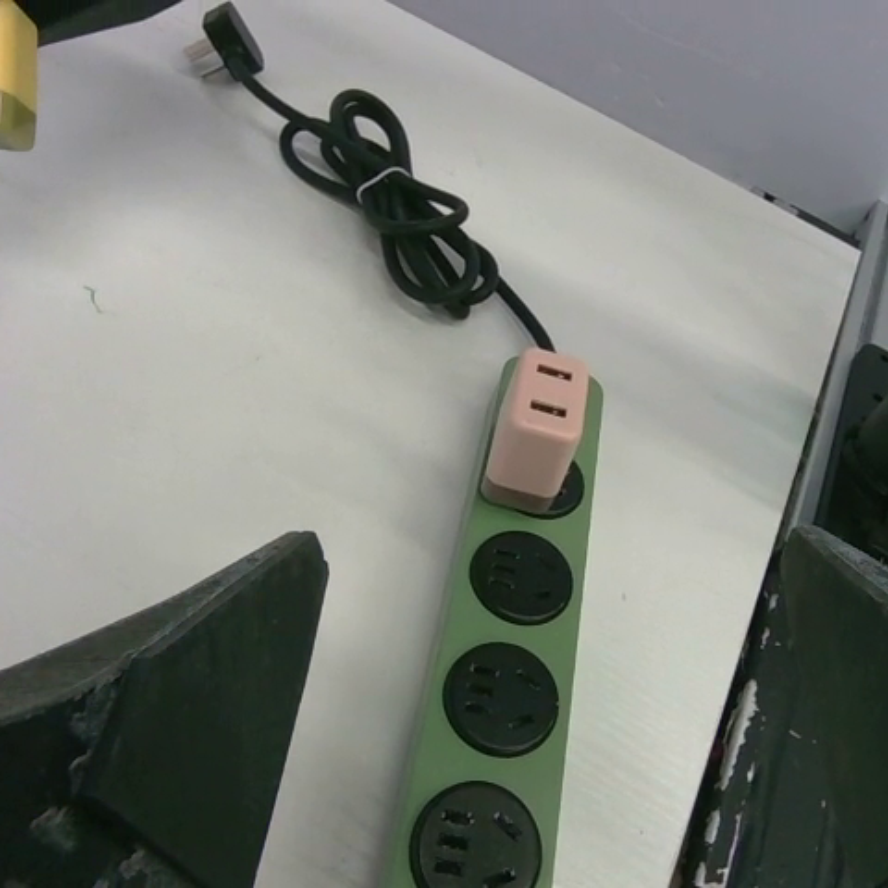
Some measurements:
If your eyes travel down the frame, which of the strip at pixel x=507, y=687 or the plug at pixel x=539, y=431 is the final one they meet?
The strip
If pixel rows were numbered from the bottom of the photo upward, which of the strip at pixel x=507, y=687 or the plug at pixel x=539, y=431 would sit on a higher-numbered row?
The plug
